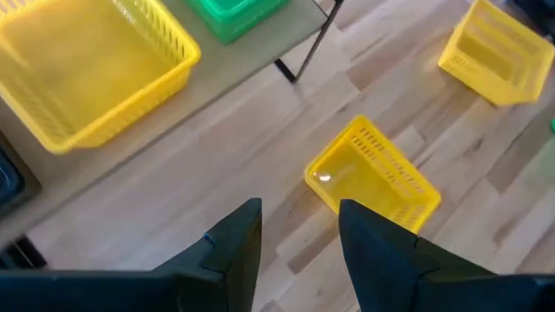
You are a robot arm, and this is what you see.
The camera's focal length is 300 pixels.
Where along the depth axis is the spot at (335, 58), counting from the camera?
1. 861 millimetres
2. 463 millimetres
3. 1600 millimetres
2
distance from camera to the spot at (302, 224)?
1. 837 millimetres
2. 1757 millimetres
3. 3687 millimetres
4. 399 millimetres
4
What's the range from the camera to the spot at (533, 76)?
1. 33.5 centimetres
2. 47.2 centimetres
2
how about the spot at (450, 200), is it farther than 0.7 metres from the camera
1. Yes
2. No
2
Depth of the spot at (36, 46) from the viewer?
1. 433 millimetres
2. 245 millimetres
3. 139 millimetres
2
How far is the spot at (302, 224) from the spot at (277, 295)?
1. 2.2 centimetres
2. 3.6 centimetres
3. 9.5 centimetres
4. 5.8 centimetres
3
